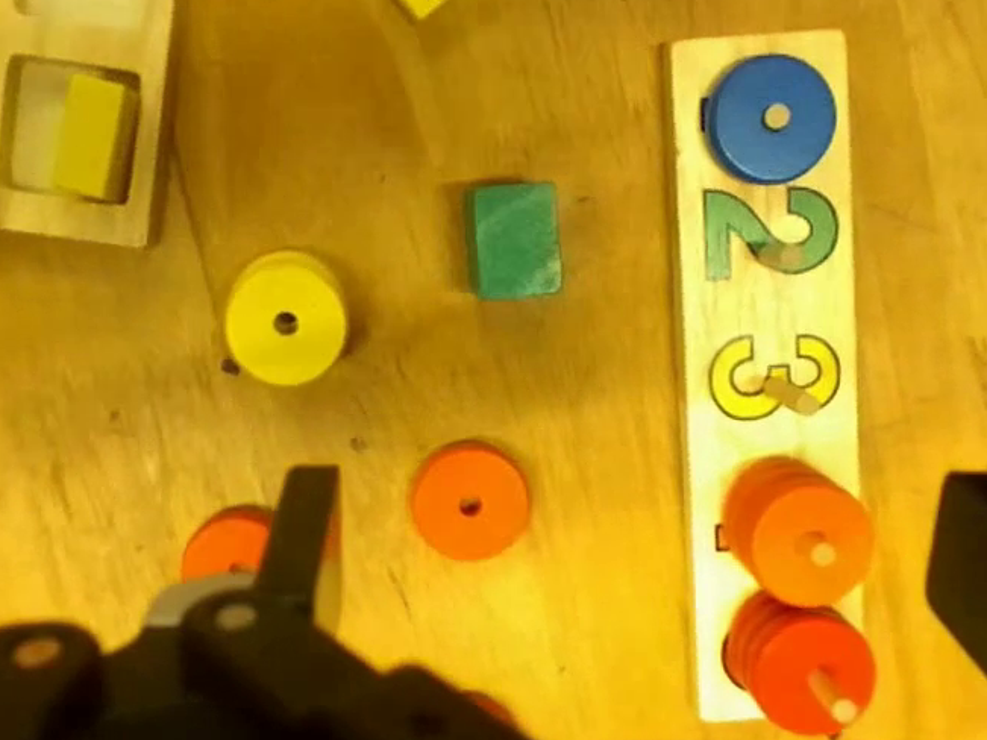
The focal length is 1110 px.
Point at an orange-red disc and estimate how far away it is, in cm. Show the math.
Pixel: (472, 492)
Edges: (427, 459), (512, 544)
Apparent size = sqrt((512 - 427)^2 + (544 - 459)^2) = 120 px
Real size ≈ 3.8 cm
Depth = focal length * real size / apparent size = 1110 * 3.8 / 120 = 35.1 cm
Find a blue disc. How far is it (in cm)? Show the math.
Pixel: (769, 146)
Edges: (723, 167), (817, 72)
Apparent size = sqrt((817 - 723)^2 + (167 - 72)^2) = 134 px
Real size ≈ 3.9 cm
Depth = focal length * real size / apparent size = 1110 * 3.9 / 134 = 32.3 cm
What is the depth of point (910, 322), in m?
0.354
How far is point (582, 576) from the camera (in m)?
0.361
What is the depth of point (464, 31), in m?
0.339
